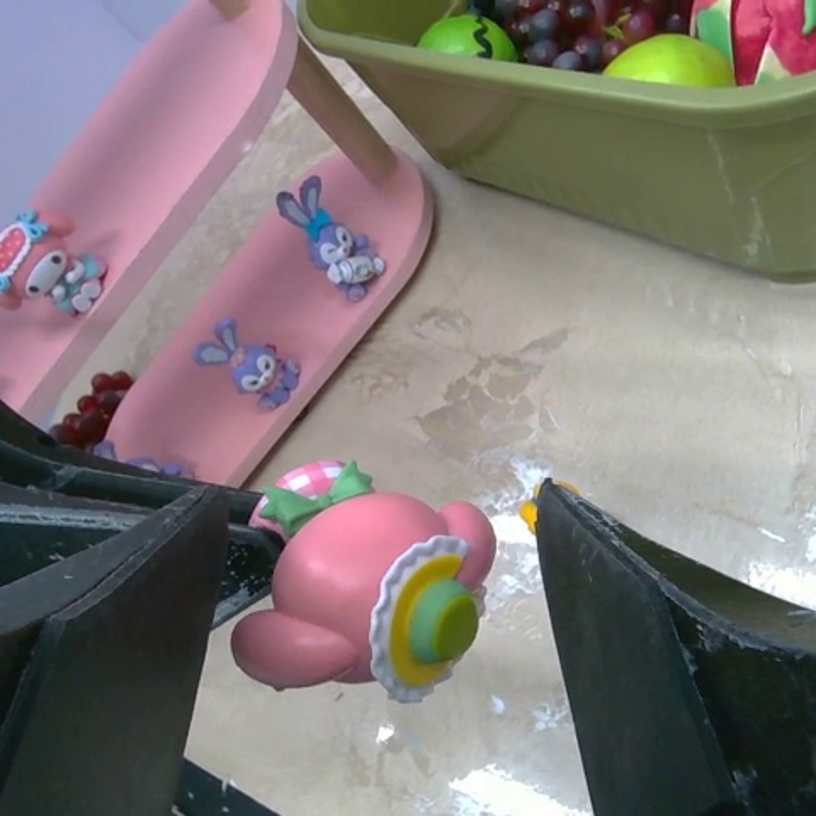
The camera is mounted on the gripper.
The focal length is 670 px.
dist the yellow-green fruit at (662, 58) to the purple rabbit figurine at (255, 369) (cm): 30.1
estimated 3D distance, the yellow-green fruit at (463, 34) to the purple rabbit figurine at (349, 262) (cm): 16.1
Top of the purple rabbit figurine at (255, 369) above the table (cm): 11.0
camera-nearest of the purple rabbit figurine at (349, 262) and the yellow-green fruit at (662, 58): yellow-green fruit
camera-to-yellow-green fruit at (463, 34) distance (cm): 42.1
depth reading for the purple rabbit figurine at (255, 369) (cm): 46.7
